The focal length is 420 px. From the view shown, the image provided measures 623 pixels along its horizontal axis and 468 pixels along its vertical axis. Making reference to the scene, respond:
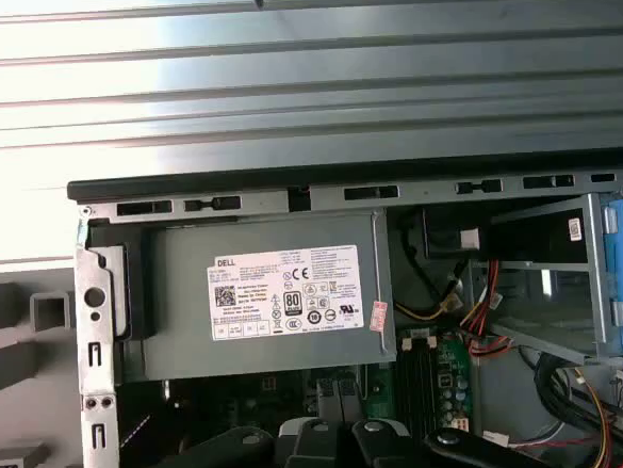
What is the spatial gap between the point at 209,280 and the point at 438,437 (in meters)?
0.138

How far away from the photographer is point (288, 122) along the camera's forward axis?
0.381 meters

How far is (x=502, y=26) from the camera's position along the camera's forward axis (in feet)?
1.291

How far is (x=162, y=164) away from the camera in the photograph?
0.375m

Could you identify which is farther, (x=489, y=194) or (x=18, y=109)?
(x=18, y=109)

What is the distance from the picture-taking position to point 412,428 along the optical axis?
346 mm

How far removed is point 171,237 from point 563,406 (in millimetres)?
317

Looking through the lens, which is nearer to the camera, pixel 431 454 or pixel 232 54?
pixel 431 454

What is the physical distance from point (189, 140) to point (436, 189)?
247 millimetres

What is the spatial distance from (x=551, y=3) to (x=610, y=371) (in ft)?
1.134

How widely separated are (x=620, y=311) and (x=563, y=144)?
230 mm

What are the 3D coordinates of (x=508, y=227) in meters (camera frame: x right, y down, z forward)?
(0.145, -0.005, 0.308)

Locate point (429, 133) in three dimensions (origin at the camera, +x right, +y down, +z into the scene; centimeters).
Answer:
(10.8, -9.1, 38.5)

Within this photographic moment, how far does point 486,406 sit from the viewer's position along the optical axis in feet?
1.201

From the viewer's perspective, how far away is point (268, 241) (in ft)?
0.707

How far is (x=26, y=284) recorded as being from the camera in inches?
14.21

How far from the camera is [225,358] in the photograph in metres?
0.212

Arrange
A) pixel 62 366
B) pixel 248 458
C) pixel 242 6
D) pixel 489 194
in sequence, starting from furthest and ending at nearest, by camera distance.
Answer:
pixel 242 6 > pixel 62 366 > pixel 489 194 > pixel 248 458

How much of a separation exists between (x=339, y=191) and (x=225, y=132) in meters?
0.205

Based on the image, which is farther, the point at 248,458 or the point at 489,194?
the point at 489,194

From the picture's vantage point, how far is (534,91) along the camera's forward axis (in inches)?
15.42

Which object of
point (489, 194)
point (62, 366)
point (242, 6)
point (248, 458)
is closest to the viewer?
point (248, 458)

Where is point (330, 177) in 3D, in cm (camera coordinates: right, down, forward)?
(0.9, -2.8, 20.8)
